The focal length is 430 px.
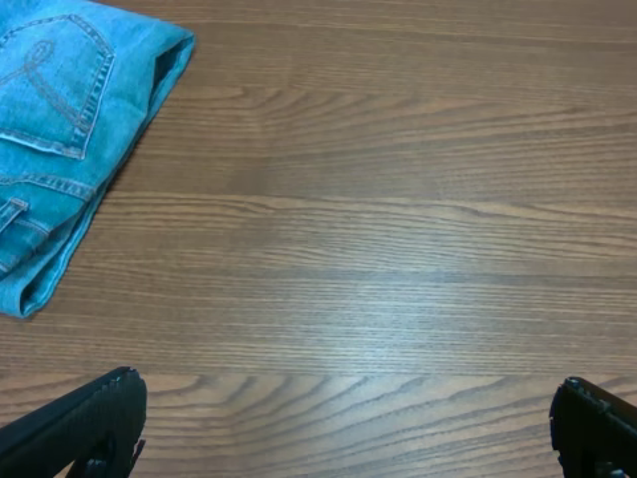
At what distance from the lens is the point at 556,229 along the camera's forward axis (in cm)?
40.1

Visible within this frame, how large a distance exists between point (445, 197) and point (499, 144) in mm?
89

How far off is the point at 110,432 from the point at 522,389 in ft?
1.150

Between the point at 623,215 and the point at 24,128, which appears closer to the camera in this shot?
the point at 24,128

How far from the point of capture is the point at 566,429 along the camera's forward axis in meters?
0.086

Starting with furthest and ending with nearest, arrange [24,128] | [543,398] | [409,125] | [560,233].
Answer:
[409,125]
[560,233]
[24,128]
[543,398]

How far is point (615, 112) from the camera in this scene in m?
0.449

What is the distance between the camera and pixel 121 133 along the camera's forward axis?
39.7 centimetres

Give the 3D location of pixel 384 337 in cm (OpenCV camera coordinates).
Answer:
(5.6, 8.4, 36.5)

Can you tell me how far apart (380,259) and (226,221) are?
14.4cm

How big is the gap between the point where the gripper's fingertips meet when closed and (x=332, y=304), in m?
0.280

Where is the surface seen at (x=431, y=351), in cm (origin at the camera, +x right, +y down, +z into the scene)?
(9.7, 9.6, 36.1)

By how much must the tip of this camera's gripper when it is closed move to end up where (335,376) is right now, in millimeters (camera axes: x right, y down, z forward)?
(8, 79, 259)

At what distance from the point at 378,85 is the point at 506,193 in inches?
6.86

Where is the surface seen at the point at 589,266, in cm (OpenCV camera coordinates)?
(25.8, 2.6, 38.8)

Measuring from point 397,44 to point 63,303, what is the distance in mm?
417

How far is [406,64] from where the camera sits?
1.529 feet

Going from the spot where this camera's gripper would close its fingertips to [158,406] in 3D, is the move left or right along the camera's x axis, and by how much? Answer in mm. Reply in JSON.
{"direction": "left", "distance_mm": 131}

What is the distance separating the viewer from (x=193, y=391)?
0.350m

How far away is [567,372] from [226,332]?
0.294 metres

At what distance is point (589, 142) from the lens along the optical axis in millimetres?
435

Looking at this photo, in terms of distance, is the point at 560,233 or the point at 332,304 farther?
the point at 560,233

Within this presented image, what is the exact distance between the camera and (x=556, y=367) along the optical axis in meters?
0.357

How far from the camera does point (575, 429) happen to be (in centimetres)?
8.3

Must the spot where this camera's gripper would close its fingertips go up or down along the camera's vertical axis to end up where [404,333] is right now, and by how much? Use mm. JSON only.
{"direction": "down", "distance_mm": 48}

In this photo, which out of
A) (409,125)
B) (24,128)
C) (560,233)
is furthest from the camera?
(409,125)
